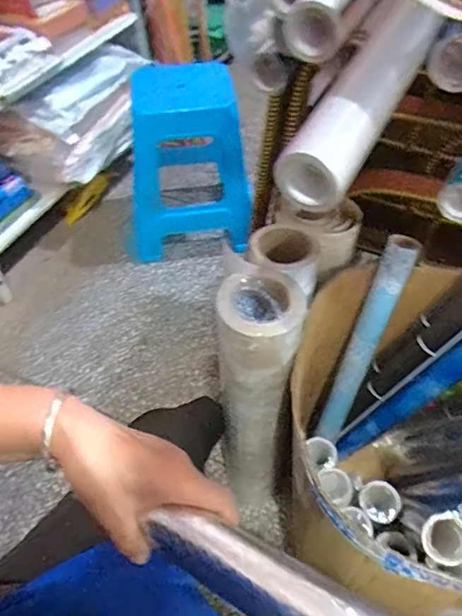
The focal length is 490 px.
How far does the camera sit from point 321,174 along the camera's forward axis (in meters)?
0.341

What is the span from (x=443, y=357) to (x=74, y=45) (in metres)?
1.582

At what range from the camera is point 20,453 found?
0.338m

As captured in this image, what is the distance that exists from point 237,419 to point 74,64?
1397 millimetres

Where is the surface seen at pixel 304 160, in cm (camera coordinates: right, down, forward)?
(5.0, -10.1, 33.5)

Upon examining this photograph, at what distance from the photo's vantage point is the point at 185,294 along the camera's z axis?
1485 millimetres

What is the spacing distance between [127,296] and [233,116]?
62.2cm

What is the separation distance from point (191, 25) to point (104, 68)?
0.731 m

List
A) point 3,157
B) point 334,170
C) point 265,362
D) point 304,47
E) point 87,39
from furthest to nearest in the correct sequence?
point 87,39, point 3,157, point 265,362, point 304,47, point 334,170

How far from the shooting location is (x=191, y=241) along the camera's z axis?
1.655 metres

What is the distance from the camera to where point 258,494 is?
1.006 metres

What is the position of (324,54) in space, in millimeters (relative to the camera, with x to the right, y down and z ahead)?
(84, -229, 439)

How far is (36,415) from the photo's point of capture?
13.11 inches

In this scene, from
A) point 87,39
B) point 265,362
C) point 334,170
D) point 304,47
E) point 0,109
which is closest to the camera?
point 334,170

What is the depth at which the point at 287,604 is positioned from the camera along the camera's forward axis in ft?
0.937

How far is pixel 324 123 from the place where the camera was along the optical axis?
357 mm

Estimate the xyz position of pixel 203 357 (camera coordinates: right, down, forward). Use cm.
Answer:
(-7.3, 13.4, 131.2)

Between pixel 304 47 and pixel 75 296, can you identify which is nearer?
pixel 304 47

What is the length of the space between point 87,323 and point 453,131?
1070 mm

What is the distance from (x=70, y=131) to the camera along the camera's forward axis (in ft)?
5.061

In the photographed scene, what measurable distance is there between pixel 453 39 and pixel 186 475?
17.20 inches

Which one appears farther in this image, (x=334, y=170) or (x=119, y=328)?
(x=119, y=328)
